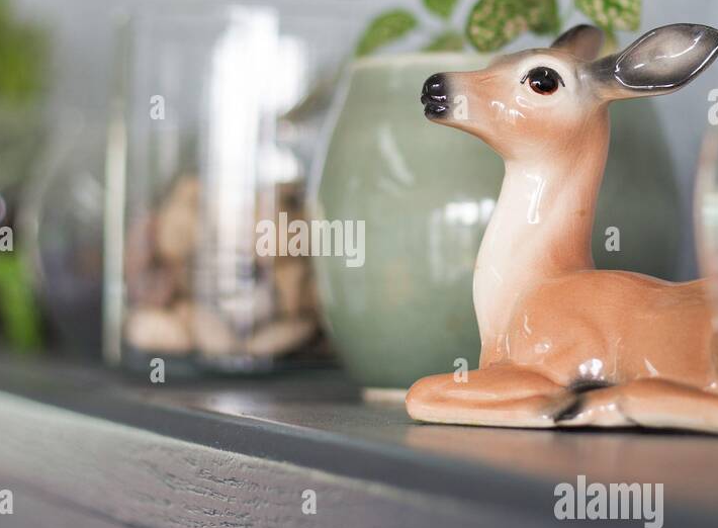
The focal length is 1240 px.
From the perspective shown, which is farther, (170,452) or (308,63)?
(308,63)

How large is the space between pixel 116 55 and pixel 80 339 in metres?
0.26

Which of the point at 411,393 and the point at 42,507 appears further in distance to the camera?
the point at 42,507

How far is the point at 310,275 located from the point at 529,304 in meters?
0.25

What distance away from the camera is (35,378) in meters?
0.81

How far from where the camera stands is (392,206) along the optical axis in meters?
0.62

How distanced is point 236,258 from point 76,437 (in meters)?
0.16

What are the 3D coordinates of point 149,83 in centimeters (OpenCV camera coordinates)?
(-14, -12, 81)

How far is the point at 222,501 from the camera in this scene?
0.52m

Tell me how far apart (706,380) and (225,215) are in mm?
355

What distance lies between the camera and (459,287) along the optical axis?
0.61 m

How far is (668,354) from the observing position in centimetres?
50

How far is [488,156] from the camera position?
2.01ft

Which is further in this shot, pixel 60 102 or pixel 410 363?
pixel 60 102

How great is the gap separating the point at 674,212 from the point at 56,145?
73cm

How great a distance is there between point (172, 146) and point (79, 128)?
31 cm

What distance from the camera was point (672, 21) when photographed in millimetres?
697

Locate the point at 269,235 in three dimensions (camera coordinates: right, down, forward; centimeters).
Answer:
(-5, -2, 76)

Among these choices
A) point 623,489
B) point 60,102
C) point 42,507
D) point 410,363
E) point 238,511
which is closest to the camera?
point 623,489

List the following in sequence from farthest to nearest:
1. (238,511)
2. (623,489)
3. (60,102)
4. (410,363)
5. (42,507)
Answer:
(60,102) → (42,507) → (410,363) → (238,511) → (623,489)

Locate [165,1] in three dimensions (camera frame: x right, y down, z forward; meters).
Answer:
(-0.19, -0.25, 1.19)

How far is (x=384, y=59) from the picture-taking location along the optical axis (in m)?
0.65

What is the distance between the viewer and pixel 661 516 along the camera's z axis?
1.13ft
